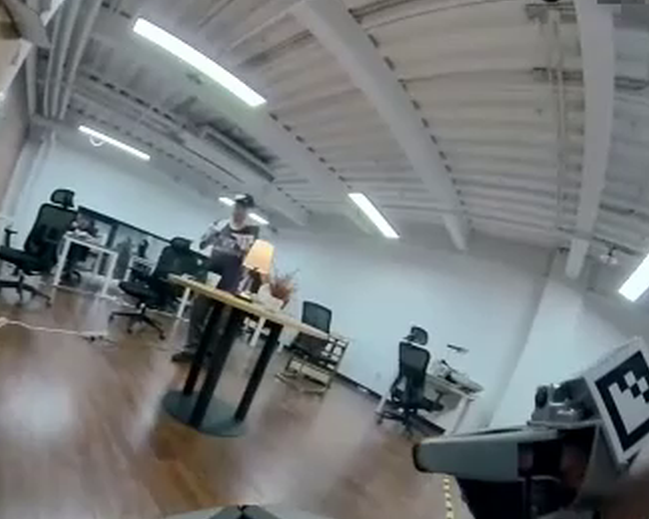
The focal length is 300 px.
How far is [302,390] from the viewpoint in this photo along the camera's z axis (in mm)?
3055

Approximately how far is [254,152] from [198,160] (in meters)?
0.97

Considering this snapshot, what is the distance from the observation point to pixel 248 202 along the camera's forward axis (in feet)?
7.22

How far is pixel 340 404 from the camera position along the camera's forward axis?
3.12 m

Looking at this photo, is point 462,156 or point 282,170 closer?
point 462,156

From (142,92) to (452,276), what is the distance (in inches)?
194.39

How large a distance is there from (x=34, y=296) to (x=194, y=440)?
2590 millimetres

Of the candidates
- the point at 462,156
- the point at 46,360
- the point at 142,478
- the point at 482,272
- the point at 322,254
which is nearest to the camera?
the point at 142,478

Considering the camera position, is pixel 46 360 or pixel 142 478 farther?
pixel 46 360

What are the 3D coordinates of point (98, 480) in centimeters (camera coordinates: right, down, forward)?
(-71.3, 69.0, 61.4)

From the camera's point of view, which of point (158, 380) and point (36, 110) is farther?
point (36, 110)

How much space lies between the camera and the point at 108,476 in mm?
655

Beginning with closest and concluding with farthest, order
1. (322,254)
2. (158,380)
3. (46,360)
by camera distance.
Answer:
(46,360) → (158,380) → (322,254)

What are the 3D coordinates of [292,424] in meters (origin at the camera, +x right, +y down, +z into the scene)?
(-0.190, 1.170, 1.945)

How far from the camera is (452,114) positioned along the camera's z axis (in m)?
2.76

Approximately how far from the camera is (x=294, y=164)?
4169 millimetres

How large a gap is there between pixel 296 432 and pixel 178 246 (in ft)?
8.01

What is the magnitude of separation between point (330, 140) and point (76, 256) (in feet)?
13.04

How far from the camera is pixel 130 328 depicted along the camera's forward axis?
8.502 feet

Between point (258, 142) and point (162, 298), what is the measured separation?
8.512ft

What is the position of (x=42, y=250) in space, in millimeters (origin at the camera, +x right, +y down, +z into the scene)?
(-2548, -260, 2102)

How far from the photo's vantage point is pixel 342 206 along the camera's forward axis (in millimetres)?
4991

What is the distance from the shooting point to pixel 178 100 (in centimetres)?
363.5
